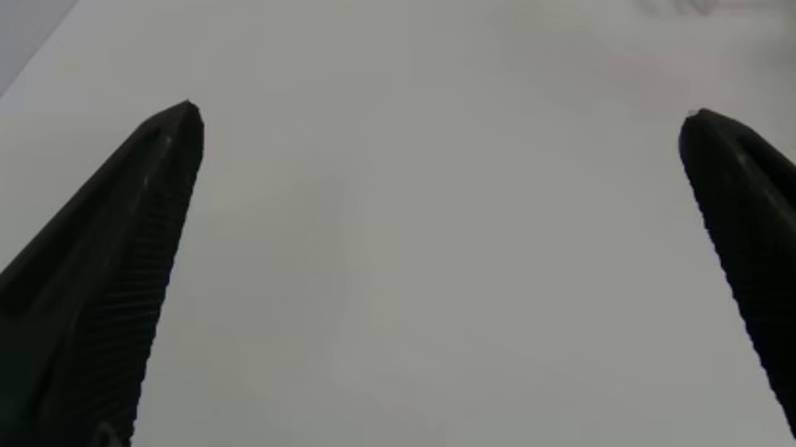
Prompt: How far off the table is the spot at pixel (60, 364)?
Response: 7.0 inches

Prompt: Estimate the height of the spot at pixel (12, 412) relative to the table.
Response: 7.1 inches

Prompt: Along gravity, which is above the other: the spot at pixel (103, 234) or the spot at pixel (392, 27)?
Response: the spot at pixel (103, 234)

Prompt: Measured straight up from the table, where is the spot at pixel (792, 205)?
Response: 6.7 inches

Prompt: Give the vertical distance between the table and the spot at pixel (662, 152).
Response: 0.0 inches

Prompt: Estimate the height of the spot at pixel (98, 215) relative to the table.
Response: 6.9 inches

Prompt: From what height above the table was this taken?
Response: 9.4 inches

